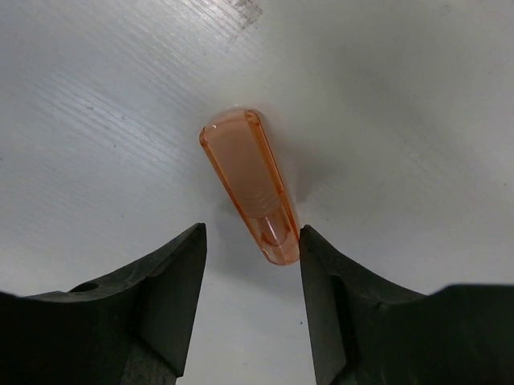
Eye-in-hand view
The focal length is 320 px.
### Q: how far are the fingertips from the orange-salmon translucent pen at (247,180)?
approx. 2.5cm

